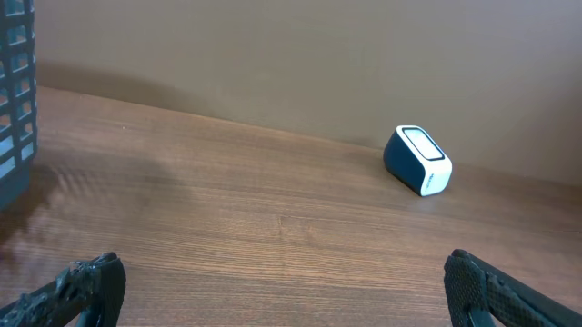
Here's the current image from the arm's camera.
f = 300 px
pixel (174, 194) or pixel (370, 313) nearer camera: pixel (370, 313)
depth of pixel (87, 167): 0.379 metres
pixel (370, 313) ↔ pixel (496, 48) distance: 0.583 metres
